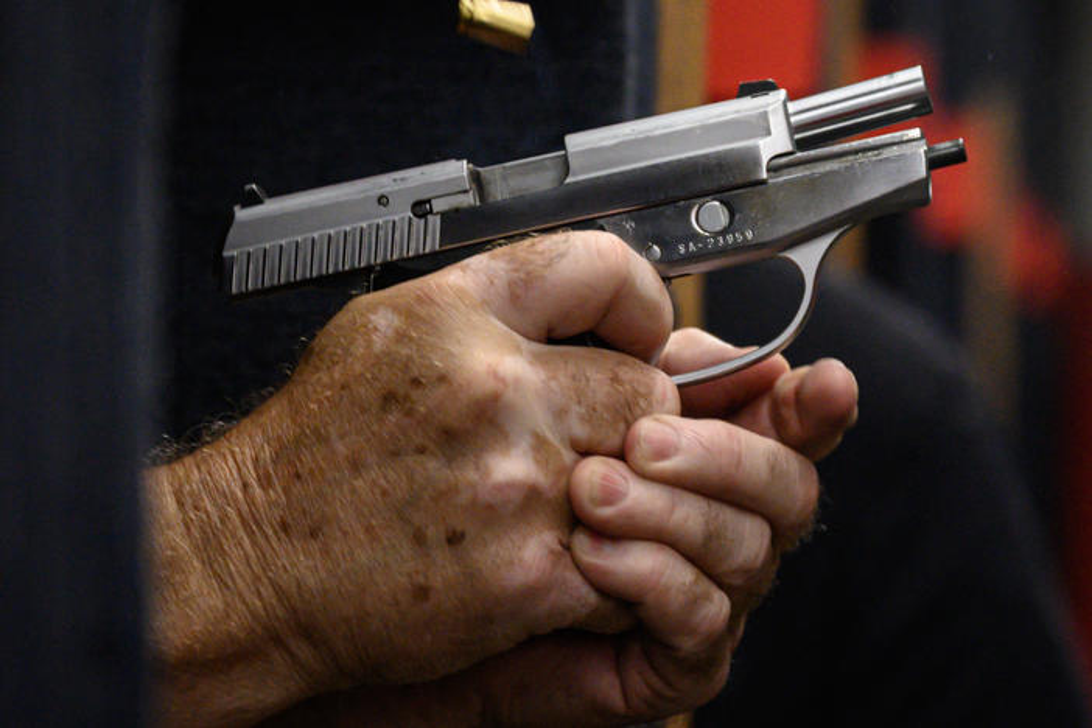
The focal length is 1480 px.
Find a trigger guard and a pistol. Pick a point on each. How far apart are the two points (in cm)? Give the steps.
Trigger guard: pixel (789, 333), depth ≈ 37.4 cm
Pistol: pixel (621, 192), depth ≈ 37.6 cm
Offset in the image plane ≈ 5.5 cm
Depth offset = 37.6 - 37.4 = 0.2 cm
Straight-line distance = sqrt(offset in the image plane^2 + depth offset^2) = sqrt(5.5^2 + 0.2^2) = 5.5 cm
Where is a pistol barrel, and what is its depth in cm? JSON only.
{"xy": [859, 108], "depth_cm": 36.1}
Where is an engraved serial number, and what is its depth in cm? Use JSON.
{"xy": [711, 243], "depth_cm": 37.4}
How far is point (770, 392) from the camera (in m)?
0.403
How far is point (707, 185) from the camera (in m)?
0.372
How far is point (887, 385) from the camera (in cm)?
48.9
